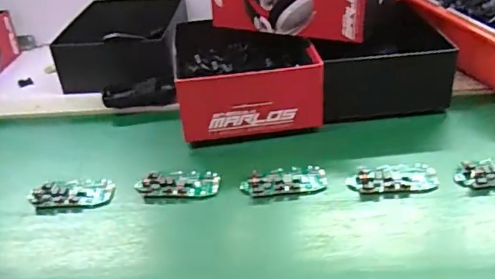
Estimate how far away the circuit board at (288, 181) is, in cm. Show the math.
Edge pixels: (239, 186), (326, 178)
True size ≈ 10.3 cm
Size in pixels = √((326 − 239)² + (186 − 178)²) = 87 px
Focal length ≈ 500 px
Distance from the camera = focal length × true size ÷ size in pixels = 500 × 10.3 ÷ 87 = 59.2 cm
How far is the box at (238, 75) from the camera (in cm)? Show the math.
Edge pixels: (174, 82), (323, 82)
True size ≈ 21.8 cm
Size in pixels = 323 − 174 = 149 px
Distance from the camera = focal length × true size ÷ size in pixels = 500 × 21.8 ÷ 149 = 73.2 cm
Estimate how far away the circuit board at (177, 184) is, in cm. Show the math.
Edge pixels: (134, 184), (220, 185)
True size ≈ 10.2 cm
Size in pixels = √((220 − 134)² + (185 − 184)²) = 86 px
Distance from the camera = focal length × true size ÷ size in pixels = 500 × 10.2 ÷ 86 = 59.3 cm
